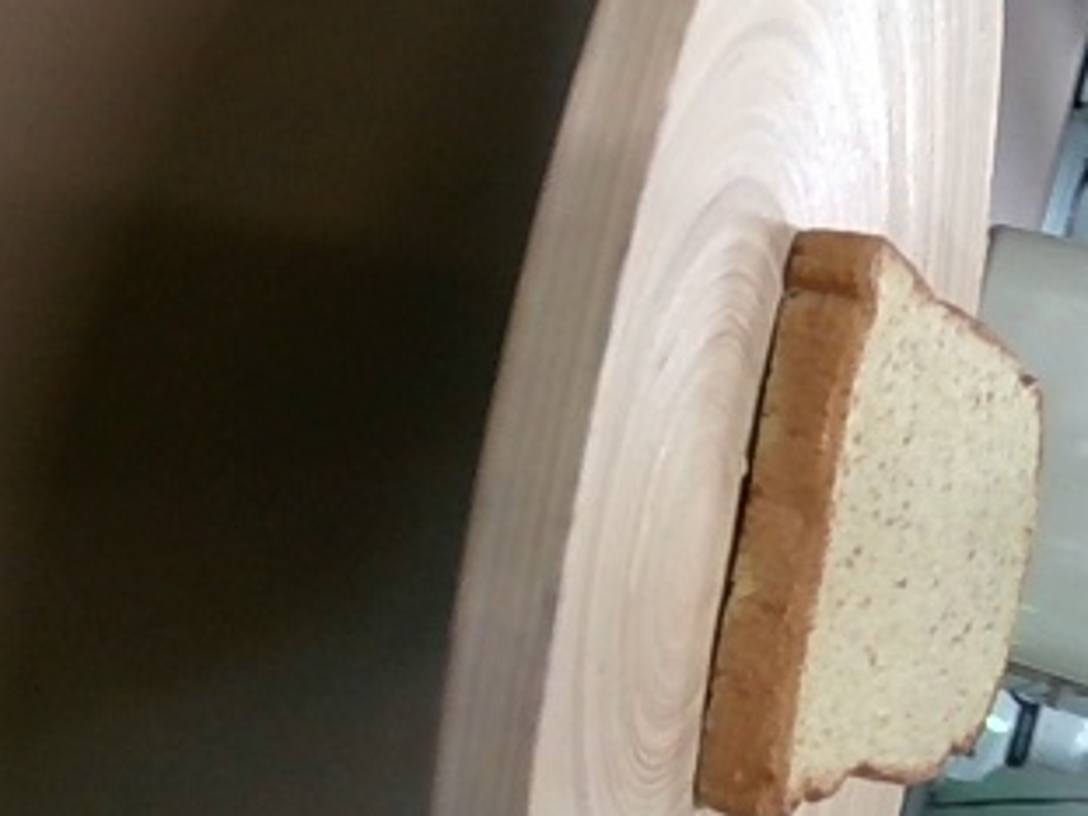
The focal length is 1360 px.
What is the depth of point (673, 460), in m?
0.185
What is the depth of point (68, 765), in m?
0.162
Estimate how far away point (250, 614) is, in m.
0.190
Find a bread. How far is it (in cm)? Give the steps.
Location: (886, 509)
Edges: (837, 786), (930, 287)
Size in pixels = √((930 - 837)² + (786 - 287)²) = 508 px
Actual size ≈ 8.7 cm
Depth = focal length × actual size / size in pixels = 1360 × 8.7 / 508 = 23.3 cm
